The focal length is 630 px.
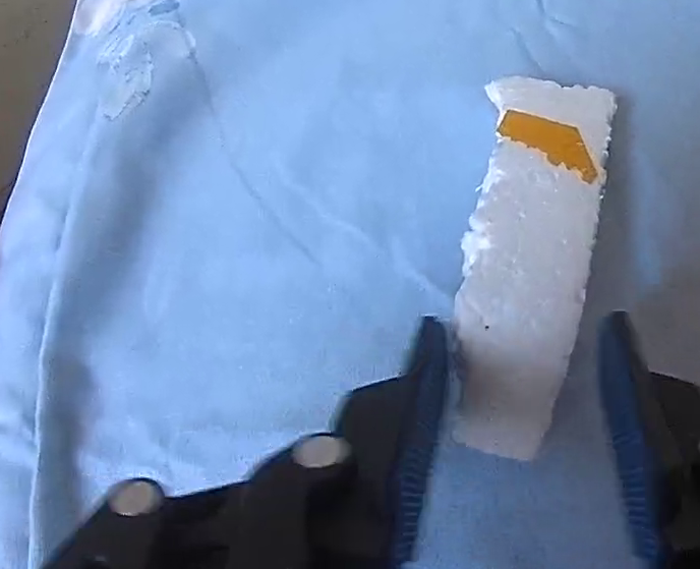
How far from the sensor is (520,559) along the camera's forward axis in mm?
117

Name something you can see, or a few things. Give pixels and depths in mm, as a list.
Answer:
- white foam strip (536, 245): 125 mm
- cloth (225, 198): 159 mm

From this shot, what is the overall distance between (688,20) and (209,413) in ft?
0.618

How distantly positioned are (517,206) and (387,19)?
3.31 inches

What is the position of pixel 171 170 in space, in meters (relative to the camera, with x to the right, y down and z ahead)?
(-0.049, -0.028, 0.163)

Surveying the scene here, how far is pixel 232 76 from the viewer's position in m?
0.174

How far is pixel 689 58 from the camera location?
0.548 feet

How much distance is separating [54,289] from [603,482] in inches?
5.30

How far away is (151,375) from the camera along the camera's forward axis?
14.1cm

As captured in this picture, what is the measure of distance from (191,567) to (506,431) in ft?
0.219

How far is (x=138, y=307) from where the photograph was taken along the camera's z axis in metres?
0.148

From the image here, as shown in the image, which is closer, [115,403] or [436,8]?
[115,403]

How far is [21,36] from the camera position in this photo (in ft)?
1.855

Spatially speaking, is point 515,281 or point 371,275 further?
point 371,275

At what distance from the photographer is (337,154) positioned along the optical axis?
162mm

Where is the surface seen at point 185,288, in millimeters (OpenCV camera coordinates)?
(-40, 2, 150)

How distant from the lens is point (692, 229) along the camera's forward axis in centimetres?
14.3

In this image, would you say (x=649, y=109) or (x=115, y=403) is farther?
(x=649, y=109)
